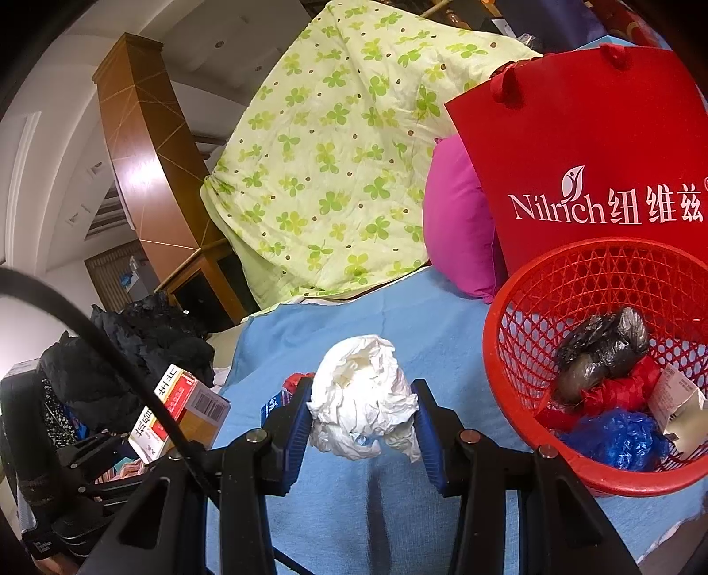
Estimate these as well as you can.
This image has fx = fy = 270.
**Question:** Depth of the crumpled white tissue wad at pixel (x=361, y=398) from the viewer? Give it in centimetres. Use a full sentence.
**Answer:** Seen from the camera, the crumpled white tissue wad at pixel (x=361, y=398) lies at a depth of 10.3 cm.

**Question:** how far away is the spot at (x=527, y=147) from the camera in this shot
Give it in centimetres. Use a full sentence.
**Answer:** The distance between the lens and the spot at (x=527, y=147) is 20.5 cm.

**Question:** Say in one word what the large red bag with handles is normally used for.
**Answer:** Carrying

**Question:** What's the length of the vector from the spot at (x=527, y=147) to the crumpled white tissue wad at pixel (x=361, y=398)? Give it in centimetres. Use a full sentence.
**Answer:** distance from the spot at (x=527, y=147) to the crumpled white tissue wad at pixel (x=361, y=398) is roughly 28.9 cm

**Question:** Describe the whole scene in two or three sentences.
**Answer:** A black two-fingered gripper holds a crumpled white tissue above a blue cloth surface. To the right are a red plastic basket with crumpled plastic bags and a small carton inside, a big red Nilrich bag and a magenta cushion. A pale yellow-green cloth with a clover pattern is draped behind, with a brown pillar, a pile of black material and an orange and white box on the left.

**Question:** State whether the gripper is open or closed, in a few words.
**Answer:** Partly closed, gripping an object

